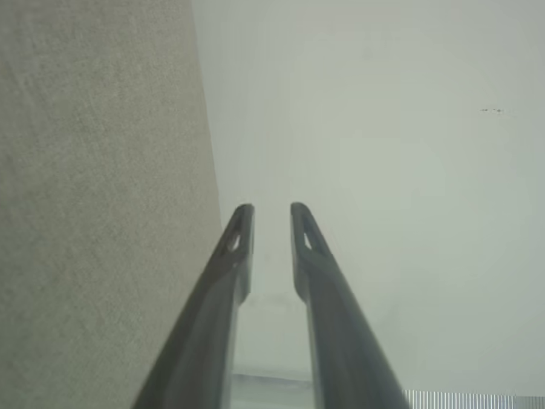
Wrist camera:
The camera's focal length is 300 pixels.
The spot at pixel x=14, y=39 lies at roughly 12 centimetres from the camera.
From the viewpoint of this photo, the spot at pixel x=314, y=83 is 54 centimetres away.
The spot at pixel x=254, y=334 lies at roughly 109 centimetres from the camera.
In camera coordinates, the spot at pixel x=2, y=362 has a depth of 13 centimetres.
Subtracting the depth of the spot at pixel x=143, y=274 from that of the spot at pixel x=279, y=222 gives 53 centimetres.
